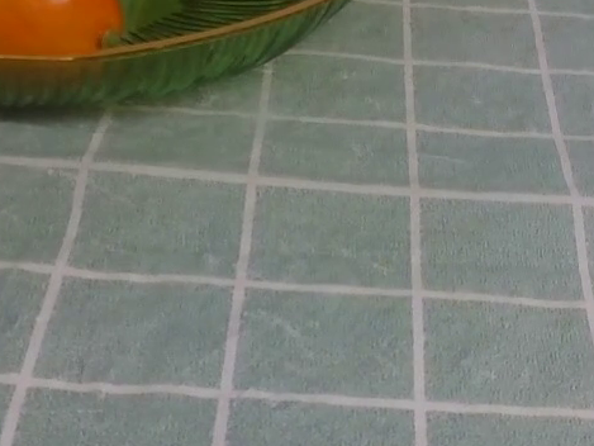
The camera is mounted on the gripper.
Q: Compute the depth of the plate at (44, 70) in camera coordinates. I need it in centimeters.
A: 32.8 centimeters
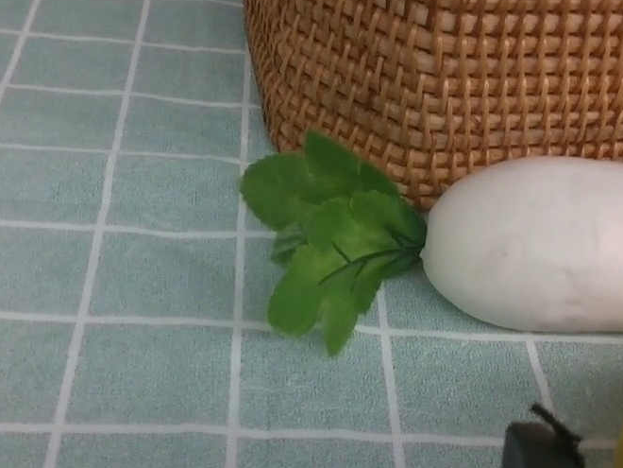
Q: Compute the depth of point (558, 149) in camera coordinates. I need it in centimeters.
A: 30.4 centimeters
